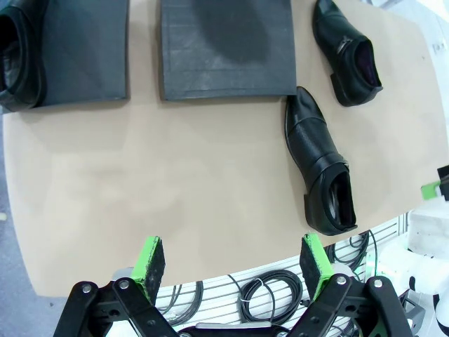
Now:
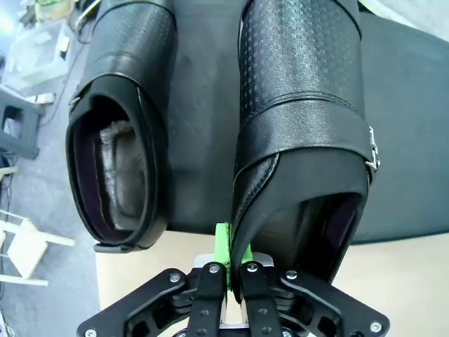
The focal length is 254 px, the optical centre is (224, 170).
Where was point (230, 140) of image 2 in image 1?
[76, 40]
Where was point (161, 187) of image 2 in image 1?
[30, 62]
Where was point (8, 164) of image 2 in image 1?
out of view
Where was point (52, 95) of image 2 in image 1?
out of view
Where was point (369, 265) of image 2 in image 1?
[209, 132]
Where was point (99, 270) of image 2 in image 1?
[6, 169]
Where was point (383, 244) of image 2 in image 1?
[219, 115]
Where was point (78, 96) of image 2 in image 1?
out of view
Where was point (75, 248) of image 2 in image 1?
[6, 220]
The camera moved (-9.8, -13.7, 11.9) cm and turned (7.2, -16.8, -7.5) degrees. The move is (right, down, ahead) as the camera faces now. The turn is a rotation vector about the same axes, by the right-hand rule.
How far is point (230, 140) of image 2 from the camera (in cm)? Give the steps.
Same point in image 1: (76, 40)
Lens distortion: too large to triangulate
Depth by eye: about 23.3 cm
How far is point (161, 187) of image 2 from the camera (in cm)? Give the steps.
Same point in image 1: (30, 62)
Lens distortion: too large to triangulate
Depth by eye: about 18.0 cm
